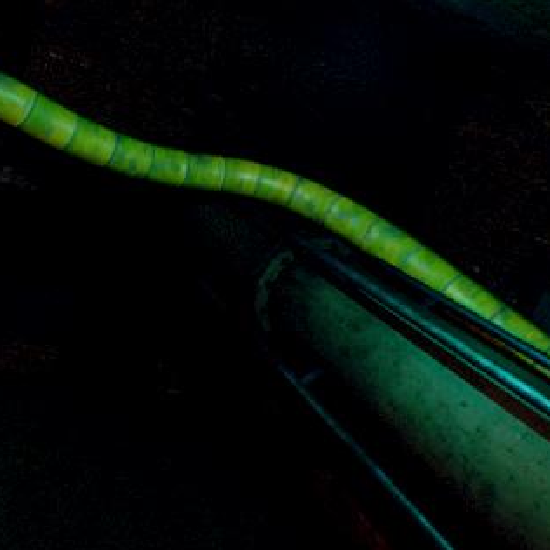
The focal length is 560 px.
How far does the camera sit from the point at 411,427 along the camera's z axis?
13.3ft

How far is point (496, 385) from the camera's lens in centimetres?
384

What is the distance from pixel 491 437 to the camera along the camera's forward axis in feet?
11.9

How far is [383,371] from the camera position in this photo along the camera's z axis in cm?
431

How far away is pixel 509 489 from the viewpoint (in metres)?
3.44

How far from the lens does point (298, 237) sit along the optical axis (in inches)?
209

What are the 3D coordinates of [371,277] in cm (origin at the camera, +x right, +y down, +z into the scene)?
(81, 1, 519)

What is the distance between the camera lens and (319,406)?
15.3ft

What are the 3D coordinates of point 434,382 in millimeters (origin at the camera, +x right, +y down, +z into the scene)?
(1023, 704, 4017)

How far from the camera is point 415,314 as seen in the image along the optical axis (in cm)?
410

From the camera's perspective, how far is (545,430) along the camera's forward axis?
3507 millimetres

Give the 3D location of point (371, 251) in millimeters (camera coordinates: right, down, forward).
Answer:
(945, -264, 6028)
